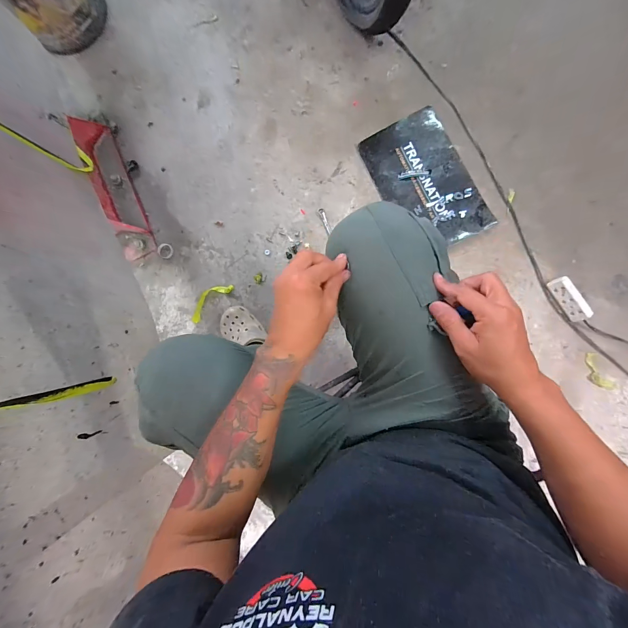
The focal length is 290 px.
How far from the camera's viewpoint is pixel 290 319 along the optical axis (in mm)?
296

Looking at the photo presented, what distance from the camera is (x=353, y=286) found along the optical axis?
351 mm

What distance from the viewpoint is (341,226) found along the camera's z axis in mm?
354

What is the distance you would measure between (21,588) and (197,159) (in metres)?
0.958

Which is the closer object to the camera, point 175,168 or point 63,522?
point 63,522

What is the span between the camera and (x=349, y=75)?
82.7cm

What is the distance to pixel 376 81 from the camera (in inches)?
31.97

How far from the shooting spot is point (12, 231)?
553mm

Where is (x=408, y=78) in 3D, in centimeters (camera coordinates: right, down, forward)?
(26.1, -65.2, 79.3)

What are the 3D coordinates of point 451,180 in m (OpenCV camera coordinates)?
(0.371, -0.360, 0.770)

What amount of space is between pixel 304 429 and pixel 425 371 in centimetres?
18.3

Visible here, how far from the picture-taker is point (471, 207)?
0.760 metres

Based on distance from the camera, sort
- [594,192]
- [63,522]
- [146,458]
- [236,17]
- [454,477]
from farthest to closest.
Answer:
[236,17], [594,192], [146,458], [63,522], [454,477]

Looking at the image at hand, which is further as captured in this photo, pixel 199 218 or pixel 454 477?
pixel 199 218

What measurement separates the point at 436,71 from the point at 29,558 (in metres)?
1.277

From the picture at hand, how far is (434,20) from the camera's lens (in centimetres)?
79.7

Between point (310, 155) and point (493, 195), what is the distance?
0.514 meters

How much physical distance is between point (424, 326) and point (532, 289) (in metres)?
0.593

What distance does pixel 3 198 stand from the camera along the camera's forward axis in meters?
0.534

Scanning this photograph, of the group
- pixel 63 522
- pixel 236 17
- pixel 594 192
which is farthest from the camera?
pixel 236 17

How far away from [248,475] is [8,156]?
73.7 cm

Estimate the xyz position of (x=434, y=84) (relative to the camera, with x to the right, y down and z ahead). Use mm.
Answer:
(329, -626, 782)

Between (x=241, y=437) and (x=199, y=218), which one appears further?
(x=199, y=218)
